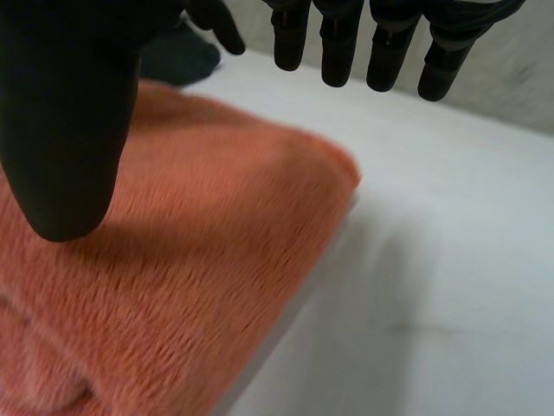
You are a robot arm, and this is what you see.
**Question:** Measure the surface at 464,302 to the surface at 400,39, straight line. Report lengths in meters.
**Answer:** 0.146 m

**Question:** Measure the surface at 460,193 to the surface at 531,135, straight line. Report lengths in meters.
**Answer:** 0.309 m

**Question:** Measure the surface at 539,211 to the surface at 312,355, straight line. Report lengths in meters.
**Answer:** 0.265 m

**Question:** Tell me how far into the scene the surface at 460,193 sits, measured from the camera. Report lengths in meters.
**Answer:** 0.303 m

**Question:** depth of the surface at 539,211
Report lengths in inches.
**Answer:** 11.6 in

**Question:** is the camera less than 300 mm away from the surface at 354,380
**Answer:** yep

